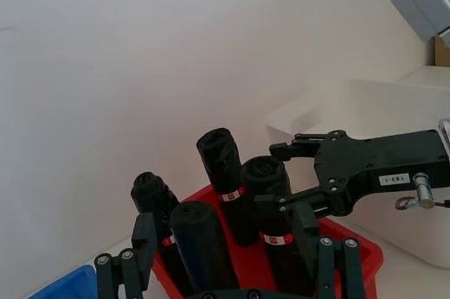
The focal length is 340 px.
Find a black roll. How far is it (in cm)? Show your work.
Pixel: (196, 226)
Endpoints: (181, 255), (225, 240)
Span in pixels = sqrt((225 - 181)**2 + (255 - 240)**2) = 46 px
True span ~ 3.7 cm
Distance from the camera = focal length * true span / span in pixels = 340 * 3.7 / 46 = 27.3 cm
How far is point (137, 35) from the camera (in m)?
0.491
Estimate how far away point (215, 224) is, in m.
0.278
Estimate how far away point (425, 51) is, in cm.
85.7
